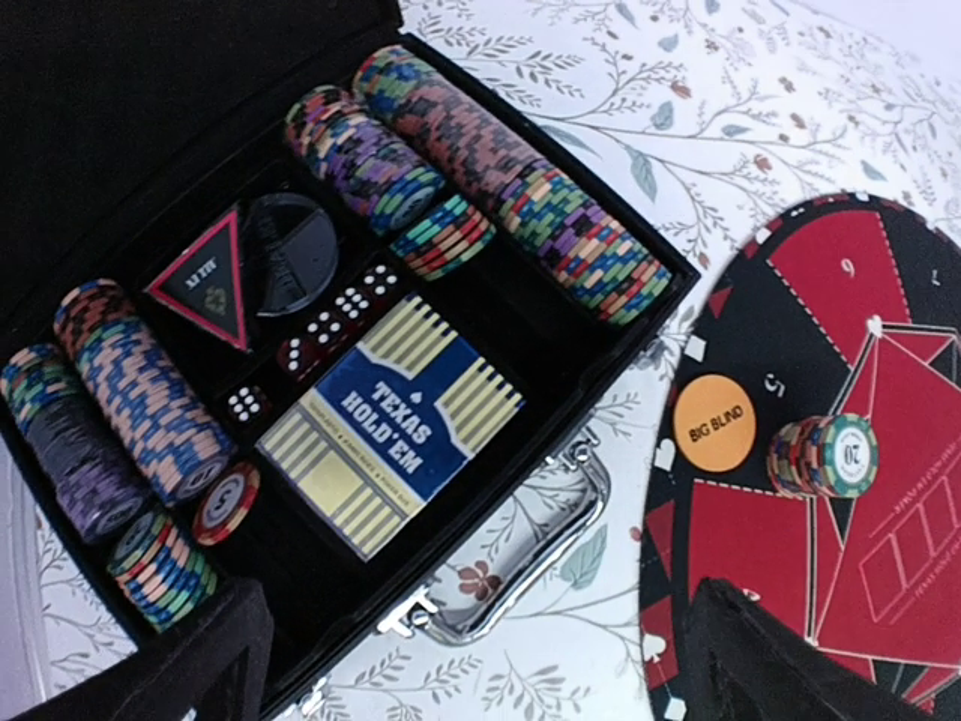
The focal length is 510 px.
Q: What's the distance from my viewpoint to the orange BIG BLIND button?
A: 23.4 cm.
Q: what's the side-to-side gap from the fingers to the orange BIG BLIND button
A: Right 11.8 cm.
